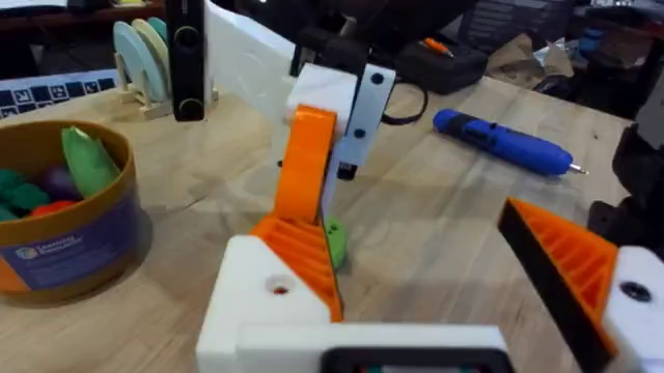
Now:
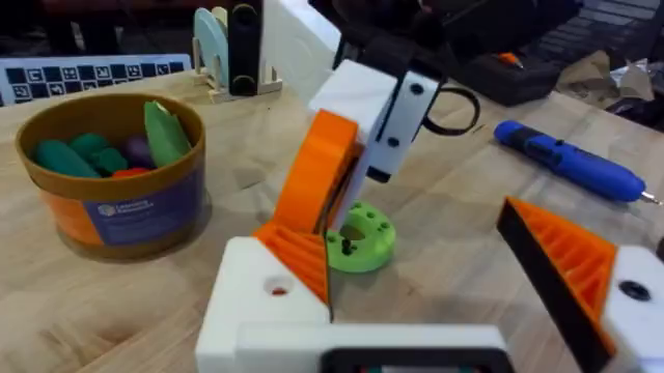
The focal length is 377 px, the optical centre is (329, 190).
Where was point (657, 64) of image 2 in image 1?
[573, 42]
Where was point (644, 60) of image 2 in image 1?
[562, 39]
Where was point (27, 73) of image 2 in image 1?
out of view
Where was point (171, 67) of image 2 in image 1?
[100, 85]
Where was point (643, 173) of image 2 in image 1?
[569, 146]
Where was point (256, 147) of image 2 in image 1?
[196, 162]
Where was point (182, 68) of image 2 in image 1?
[112, 85]
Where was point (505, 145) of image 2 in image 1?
[444, 133]
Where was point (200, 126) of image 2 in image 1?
[127, 148]
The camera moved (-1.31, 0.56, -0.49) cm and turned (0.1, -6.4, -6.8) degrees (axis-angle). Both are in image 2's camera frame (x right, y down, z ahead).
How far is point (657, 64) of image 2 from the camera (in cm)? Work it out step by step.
In image 1: (573, 42)
Lens distortion: small
With the camera's turn undone = (573, 42) rotated by (-0.1, 6.4, 6.8) degrees = (655, 65)
Parallax in x = 655 − 657 = -2 px, too small to triangulate
Depth by eye ≈ 146.1 cm
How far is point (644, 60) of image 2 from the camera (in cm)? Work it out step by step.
In image 1: (562, 39)
Lens distortion: small
With the camera's turn undone = (562, 39) rotated by (-0.1, 6.4, 6.8) degrees = (643, 61)
Parallax in x = 643 − 644 = -1 px, too small to triangulate
Depth by eye ≈ 147.8 cm
